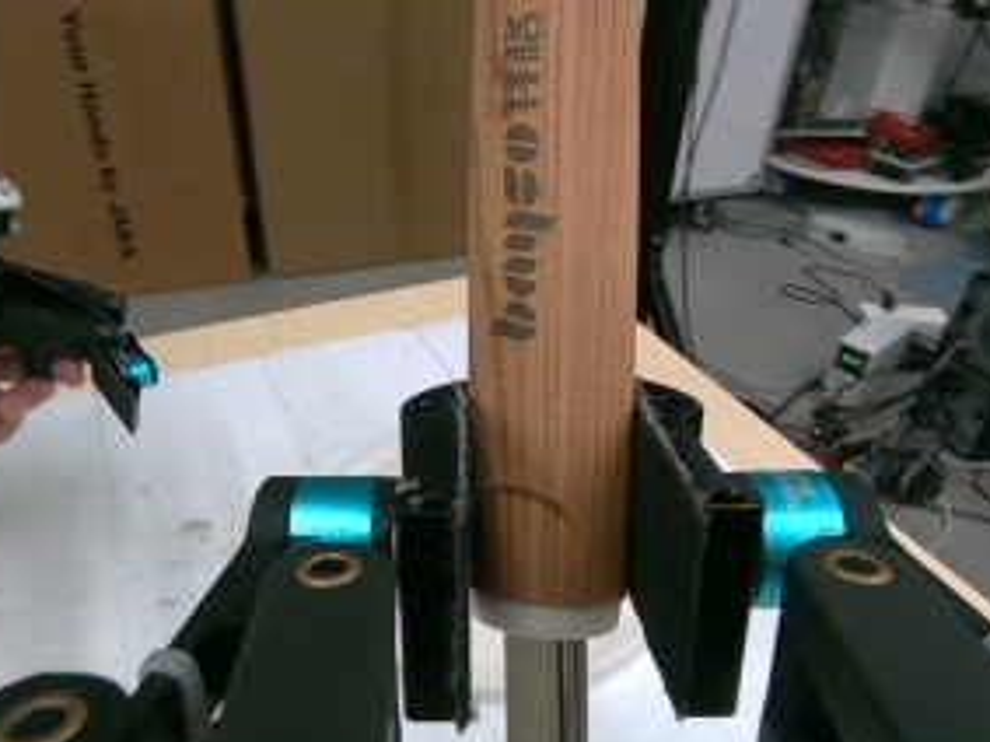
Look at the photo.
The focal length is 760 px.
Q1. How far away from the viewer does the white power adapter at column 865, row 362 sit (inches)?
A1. approximately 62.7 inches

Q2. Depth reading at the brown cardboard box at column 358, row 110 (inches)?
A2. approximately 77.7 inches

